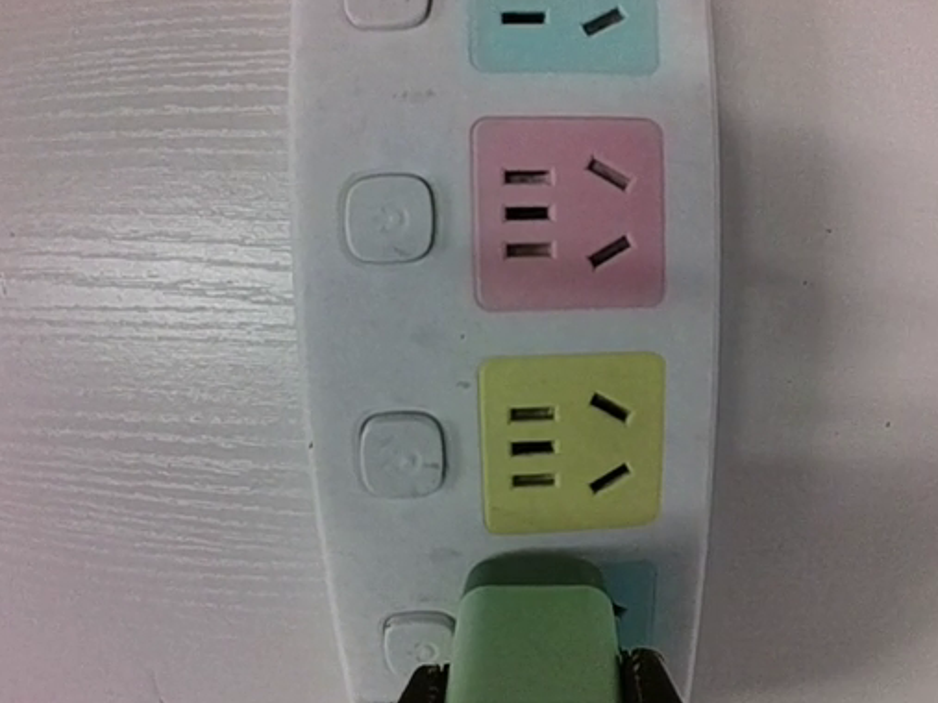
The Euclidean distance from the green plug @ 533,672 to the yellow socket @ 570,443 measures 44 mm.
Measured across, the yellow socket @ 570,443 comes to 34 mm.
The distance from the camera to the end blue socket @ 639,602 is 122 mm.
